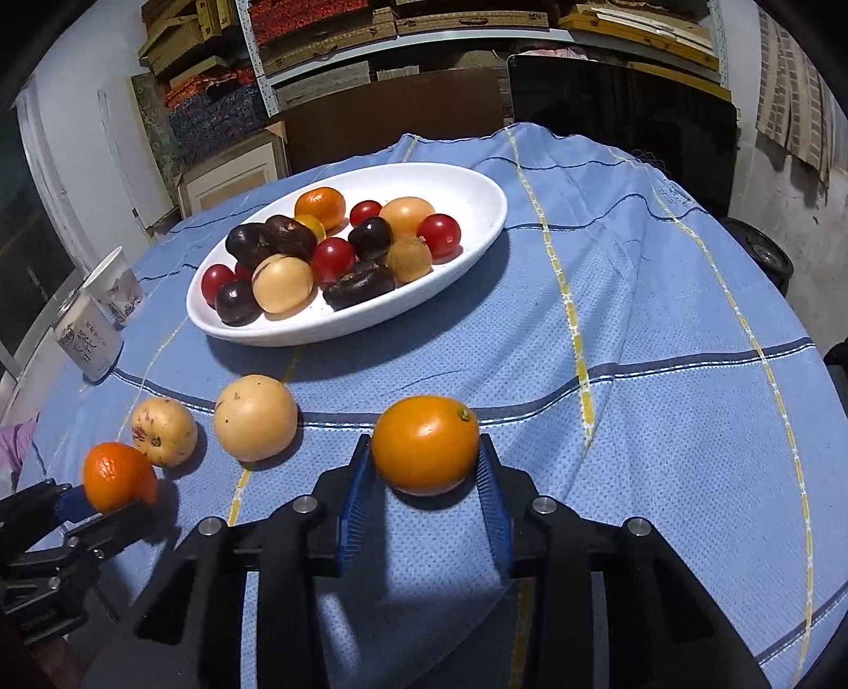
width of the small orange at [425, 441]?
1.4 inches
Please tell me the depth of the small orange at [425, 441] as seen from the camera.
4.0 inches
